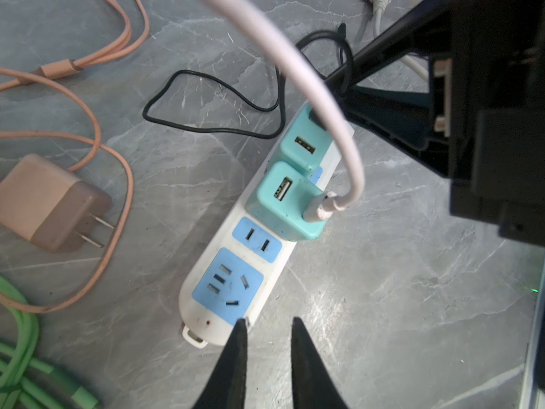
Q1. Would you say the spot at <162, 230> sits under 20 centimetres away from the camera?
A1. Yep.

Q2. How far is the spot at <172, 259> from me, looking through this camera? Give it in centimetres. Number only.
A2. 16.8

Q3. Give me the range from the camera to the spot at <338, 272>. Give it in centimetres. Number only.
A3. 19.8

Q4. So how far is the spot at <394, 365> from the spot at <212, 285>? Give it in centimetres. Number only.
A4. 16.5

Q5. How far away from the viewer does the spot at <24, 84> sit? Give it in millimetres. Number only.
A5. 169

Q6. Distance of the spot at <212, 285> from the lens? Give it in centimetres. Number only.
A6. 14.4

